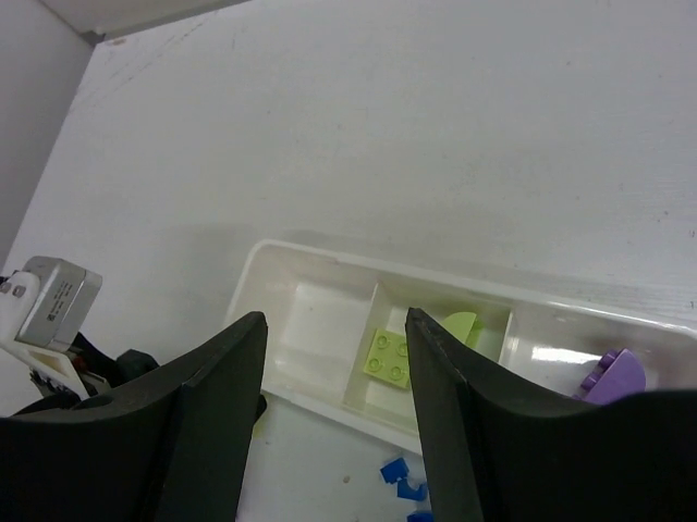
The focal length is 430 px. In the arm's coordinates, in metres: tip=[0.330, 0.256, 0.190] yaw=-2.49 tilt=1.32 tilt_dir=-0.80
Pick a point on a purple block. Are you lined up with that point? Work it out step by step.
Purple block: pixel (618, 377)
Going straight down, the gripper lands at: (444, 384)
Error right in the picture: about 0.097 m
Error up in the picture: about -0.008 m
Picture right, in the arm's axes = (cos(yaw), sin(yaw)) = (cos(-2.49), sin(-2.49)) = (-0.795, -0.606)
Picture up, in the arm's axes = (-sin(yaw), cos(yaw)) = (0.606, -0.795)
Move = error right * picture right + error up * picture up = 0.097 * (-0.795, -0.606) + (-0.008) * (0.606, -0.795) = (-0.082, -0.052) m
New position = tip + move = (0.330, 0.256) + (-0.082, -0.052) = (0.248, 0.204) m
Distance to move = sqrt((-0.082)^2 + (-0.052)^2) = 0.097 m
Lined up (within 0.02 m)? 0.097 >= 0.02, so no
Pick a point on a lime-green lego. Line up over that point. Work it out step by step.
Lime-green lego: pixel (388, 358)
Going straight down, the gripper lands at: (444, 384)
Error right in the picture: about -0.030 m
Error up in the picture: about 0.015 m
Picture right, in the arm's axes = (cos(yaw), sin(yaw)) = (cos(-2.49), sin(-2.49)) = (-0.795, -0.606)
Picture up, in the arm's axes = (-sin(yaw), cos(yaw)) = (0.606, -0.795)
Move = error right * picture right + error up * picture up = -0.030 * (-0.795, -0.606) + 0.015 * (0.606, -0.795) = (0.033, 0.006) m
New position = tip + move = (0.330, 0.256) + (0.033, 0.006) = (0.363, 0.262) m
Distance to move = sqrt(0.033^2 + 0.006^2) = 0.034 m
Lined up before moving (within 0.02 m)? 0.034 >= 0.02, so no
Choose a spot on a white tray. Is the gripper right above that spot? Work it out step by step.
White tray: pixel (325, 301)
Going straight down, the gripper lands at: (444, 384)
Error right in the picture: about -0.088 m
Error up in the picture: about 0.070 m
Picture right, in the arm's axes = (cos(yaw), sin(yaw)) = (cos(-2.49), sin(-2.49)) = (-0.795, -0.606)
Picture up, in the arm's axes = (-sin(yaw), cos(yaw)) = (0.606, -0.795)
Move = error right * picture right + error up * picture up = -0.088 * (-0.795, -0.606) + 0.070 * (0.606, -0.795) = (0.112, -0.002) m
New position = tip + move = (0.330, 0.256) + (0.112, -0.002) = (0.442, 0.254) m
Distance to move = sqrt(0.112^2 + (-0.002)^2) = 0.112 m
Lined up (within 0.02 m)? 0.112 >= 0.02, so no
